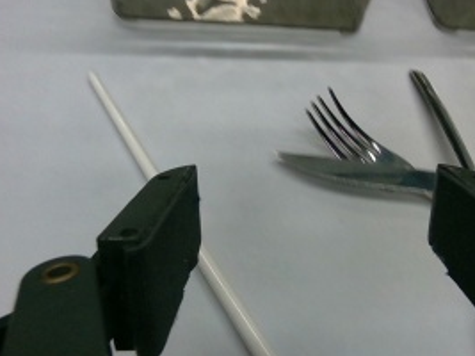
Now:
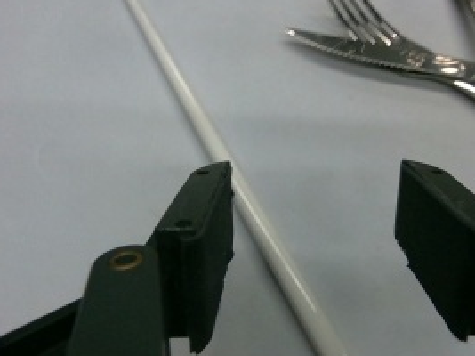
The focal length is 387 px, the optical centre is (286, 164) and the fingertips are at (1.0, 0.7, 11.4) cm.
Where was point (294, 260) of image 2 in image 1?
out of view
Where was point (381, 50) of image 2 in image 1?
[365, 171]
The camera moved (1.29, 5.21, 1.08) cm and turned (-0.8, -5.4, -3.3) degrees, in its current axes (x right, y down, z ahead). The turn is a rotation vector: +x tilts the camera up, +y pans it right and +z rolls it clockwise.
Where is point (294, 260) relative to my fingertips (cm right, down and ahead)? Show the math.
Same point in image 1: out of view, so can't triangulate
Depth by eye ≈ 12.3 cm
Right of the camera = (x - centre x) × depth / focal length = (294 - 286) × 12.3 / 387 = 0.3 cm
Down from the camera = (y - centre y) × depth / focal length = (260 - 164) × 12.3 / 387 = 3.1 cm
From the fingertips = (right, down, depth) - fingertips = (0.3, 3.1, 12.3) - (1.0, 0.7, 11.4) = (-0.7, 2.4, 0.9) cm
If I closed now, would that point be between the fingertips? no
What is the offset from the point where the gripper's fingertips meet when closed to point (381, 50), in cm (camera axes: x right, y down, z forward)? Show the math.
Same point in image 1: (365, 171)
Lens distortion: small
Corrected for the turn = (365, 171) rotated by (0.8, 5.4, 3.3) degrees = (403, 171)
Disparity in y = 171 - 50 = 121 px
Pixels from centre = 171 - 164 = 7 px
Depth = (focal length × move down - pixels from centre × move ahead) / disparity = (387 × 5.21 - 7 × 1.08) / 121 = (2016.27 - 7.56) / 121 = 2008.71 / 121 = 16.6 cm
Right of the camera = (x - centre x) × depth / focal length = (381 - 286) × 16.6 / 387 = 4.1 cm
Down from the camera = (y - centre y) × depth / focal length = (50 - 164) × 16.6 / 387 = -4.9 cm
From the fingertips = (right, down, depth) - fingertips = (4.1, -4.9, 16.6) - (1.0, 0.7, 11.4) = (3.1, -5.6, 5.2) cm
If I closed now, would that point be between the fingertips? no
